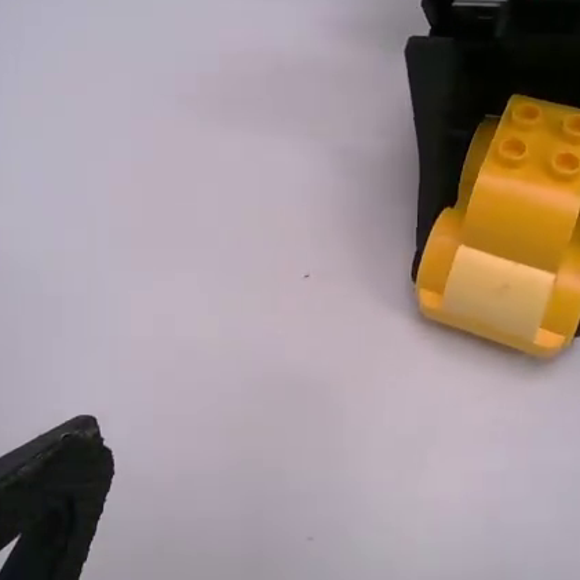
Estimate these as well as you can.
Query: What is the fingertip distance to the yellow block? Use inches. Reply in plain English.
Result: Looks like 3.8 inches.
